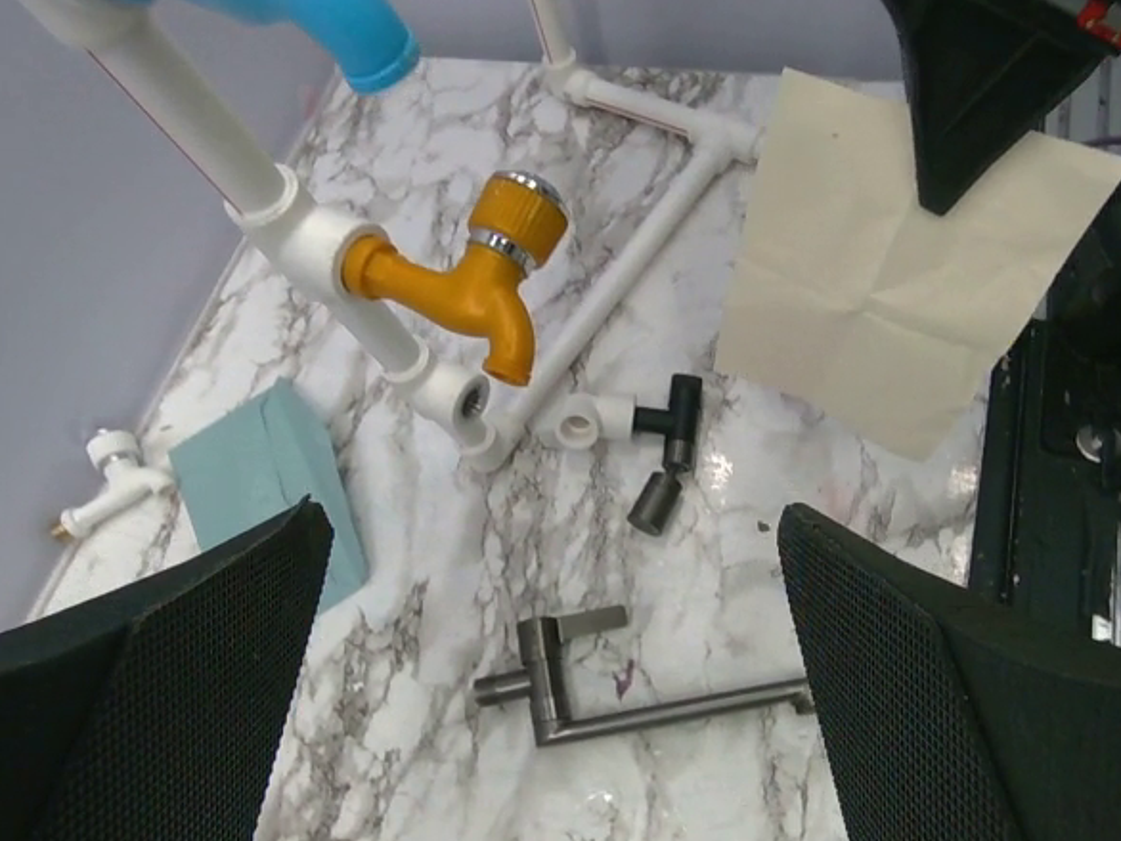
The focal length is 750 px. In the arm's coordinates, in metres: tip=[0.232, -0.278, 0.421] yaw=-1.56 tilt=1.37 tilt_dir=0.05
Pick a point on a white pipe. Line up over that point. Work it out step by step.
White pipe: at (148, 67)
Spot straight below the gripper: (696, 736)
Offset right in the picture ≈ -0.128 m
Offset up in the picture ≈ 0.154 m
Picture right, in the arm's axes = (cos(yaw), sin(yaw)) = (cos(-1.56), sin(-1.56)) = (0.011, -1.000)
Picture up, in the arm's axes = (-sin(yaw), cos(yaw)) = (1.000, 0.011)
Move = offset right × picture right + offset up × picture up = -0.128 × (0.011, -1.000) + 0.154 × (1.000, 0.011) = (0.153, 0.130) m
New position = tip + move = (0.232, -0.278) + (0.153, 0.130) = (0.385, -0.148) m
Distance to move = √(0.153² + 0.130²) = 0.201 m
Lined up before the move (within 0.02 m)? 0.201 ≥ 0.02, so no
